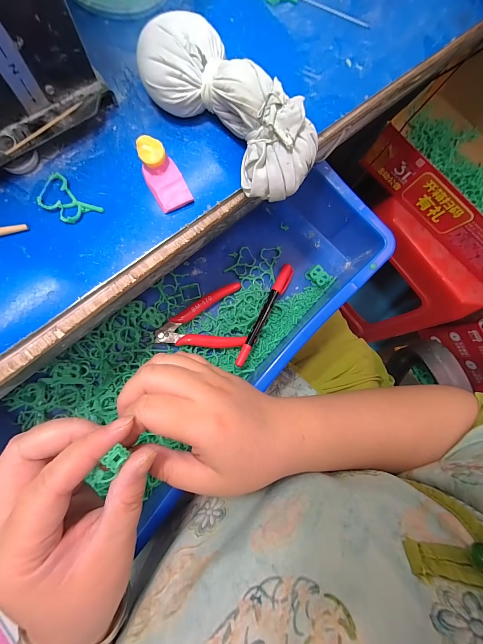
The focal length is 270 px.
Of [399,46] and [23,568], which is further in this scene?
[399,46]

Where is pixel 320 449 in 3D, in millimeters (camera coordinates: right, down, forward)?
(56, 89, 192)

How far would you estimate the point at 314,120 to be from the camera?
224 mm

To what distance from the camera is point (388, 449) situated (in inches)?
8.46

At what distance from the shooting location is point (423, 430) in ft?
0.74

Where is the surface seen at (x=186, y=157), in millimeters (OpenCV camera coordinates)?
(-42, -124, 206)

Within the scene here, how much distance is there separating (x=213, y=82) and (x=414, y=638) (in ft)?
1.05

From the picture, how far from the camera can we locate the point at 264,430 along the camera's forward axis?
0.17 metres

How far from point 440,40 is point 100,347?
435 millimetres

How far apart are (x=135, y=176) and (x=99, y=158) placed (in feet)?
0.10

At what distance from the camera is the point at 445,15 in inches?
9.89

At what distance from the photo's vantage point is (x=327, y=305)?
279 millimetres

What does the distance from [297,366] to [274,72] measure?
30.6 cm

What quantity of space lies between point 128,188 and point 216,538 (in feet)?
0.89

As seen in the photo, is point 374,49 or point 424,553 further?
point 374,49

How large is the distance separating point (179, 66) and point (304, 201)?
0.20 meters

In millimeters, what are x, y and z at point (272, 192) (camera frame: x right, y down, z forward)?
(23, -94, 199)

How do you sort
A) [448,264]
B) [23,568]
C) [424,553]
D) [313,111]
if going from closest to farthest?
[23,568] < [424,553] < [313,111] < [448,264]

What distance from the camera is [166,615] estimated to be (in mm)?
171

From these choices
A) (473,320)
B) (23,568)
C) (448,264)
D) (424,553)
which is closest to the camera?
(23,568)

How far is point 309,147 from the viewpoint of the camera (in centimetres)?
18.8

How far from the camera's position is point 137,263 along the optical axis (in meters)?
0.20

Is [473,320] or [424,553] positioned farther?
[473,320]
